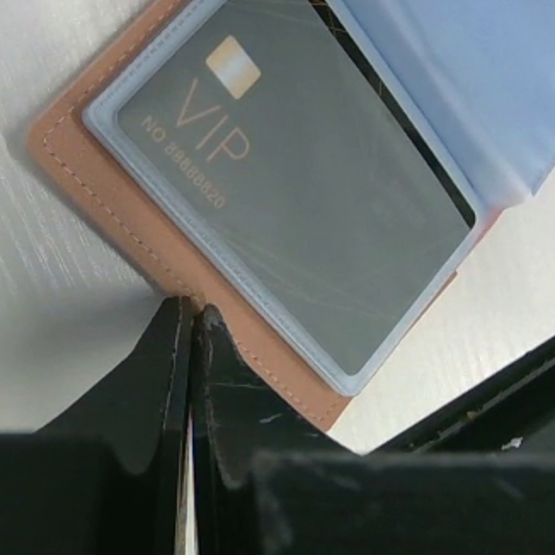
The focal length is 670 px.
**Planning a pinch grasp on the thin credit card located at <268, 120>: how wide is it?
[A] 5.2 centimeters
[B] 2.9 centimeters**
A

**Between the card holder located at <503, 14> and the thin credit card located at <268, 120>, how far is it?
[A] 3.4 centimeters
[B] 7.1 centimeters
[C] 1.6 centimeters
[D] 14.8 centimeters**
B

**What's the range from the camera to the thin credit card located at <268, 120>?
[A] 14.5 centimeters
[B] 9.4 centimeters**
A

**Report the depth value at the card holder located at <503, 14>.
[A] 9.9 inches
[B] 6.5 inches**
B

